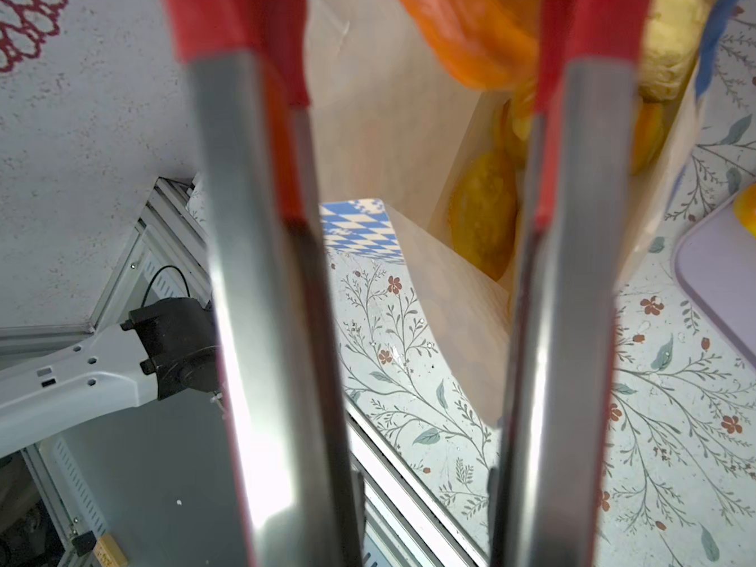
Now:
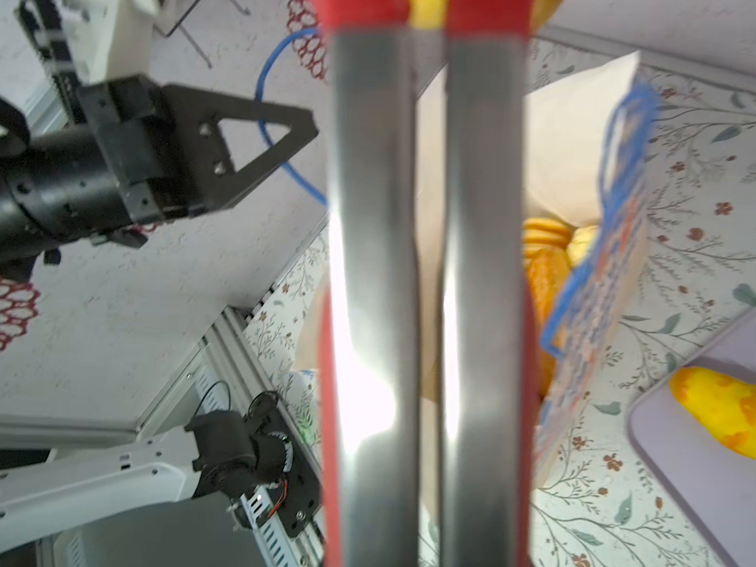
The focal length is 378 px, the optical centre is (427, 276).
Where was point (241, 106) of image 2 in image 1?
out of view
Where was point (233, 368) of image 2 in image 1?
[183, 250]
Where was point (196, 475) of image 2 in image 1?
[151, 377]
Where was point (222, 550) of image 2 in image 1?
[215, 438]
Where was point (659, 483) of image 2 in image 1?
[708, 322]
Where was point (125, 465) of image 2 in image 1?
[48, 381]
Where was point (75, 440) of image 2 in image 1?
[17, 350]
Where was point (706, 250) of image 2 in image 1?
out of view
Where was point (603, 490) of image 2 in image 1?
[639, 337]
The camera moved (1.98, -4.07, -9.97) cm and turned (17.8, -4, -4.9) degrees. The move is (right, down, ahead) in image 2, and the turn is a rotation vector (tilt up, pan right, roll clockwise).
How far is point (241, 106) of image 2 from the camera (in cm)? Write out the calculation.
In image 1: out of view, so can't triangulate
Depth ≈ 22.1 cm
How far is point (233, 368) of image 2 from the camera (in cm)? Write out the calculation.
In image 1: (183, 250)
Lens distortion: small
Without the rotation = (183, 250) rotated by (-17.8, 4, 4.9) degrees = (213, 348)
Parallax in x = 213 − 233 = -20 px
Pixels from centre = 213 − 427 = -214 px
Depth = (focal length × move right − pixels from centre × move ahead) / parallax = (378 × 1.98 − (-214) × (-9.97)) / (-20) = (748.44 − 2133.58) / (-20) = -1385.14 / (-20) = 69.3 cm
